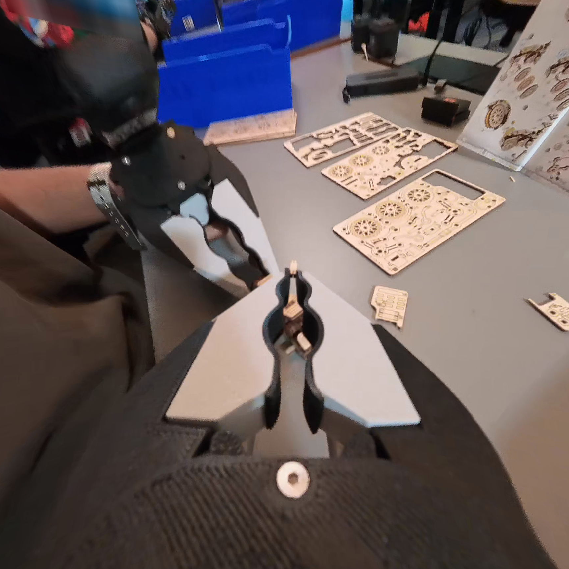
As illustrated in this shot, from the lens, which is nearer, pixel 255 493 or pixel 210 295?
pixel 255 493

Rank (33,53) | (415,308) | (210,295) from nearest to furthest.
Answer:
(415,308) < (210,295) < (33,53)

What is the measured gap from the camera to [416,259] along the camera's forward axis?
253mm

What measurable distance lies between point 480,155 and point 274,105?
14.27 inches

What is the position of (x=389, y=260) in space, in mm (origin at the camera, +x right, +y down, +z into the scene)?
(103, -22, 256)

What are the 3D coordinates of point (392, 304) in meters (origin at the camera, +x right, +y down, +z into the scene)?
(0.094, 0.018, 0.226)

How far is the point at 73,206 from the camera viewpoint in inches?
12.90

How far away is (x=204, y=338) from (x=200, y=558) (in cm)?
5.6

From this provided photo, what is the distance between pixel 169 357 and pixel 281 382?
13.7cm

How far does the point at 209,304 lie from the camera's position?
10.39 inches

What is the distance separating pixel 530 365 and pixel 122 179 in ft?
1.07

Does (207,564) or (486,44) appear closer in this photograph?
(207,564)

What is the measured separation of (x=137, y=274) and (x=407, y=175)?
35.7cm

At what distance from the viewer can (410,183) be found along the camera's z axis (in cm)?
32.5

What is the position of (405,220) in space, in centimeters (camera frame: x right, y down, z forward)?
(13.3, -6.8, 28.7)

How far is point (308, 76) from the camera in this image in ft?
2.11

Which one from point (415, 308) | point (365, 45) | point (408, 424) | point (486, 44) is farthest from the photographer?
point (486, 44)

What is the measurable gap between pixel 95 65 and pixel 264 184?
0.858 ft

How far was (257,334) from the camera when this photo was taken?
0.292 feet

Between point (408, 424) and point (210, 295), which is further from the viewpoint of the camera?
point (210, 295)

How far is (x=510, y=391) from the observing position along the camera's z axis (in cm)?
17.1

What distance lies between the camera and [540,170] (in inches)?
11.38

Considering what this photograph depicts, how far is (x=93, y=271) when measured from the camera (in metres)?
0.32
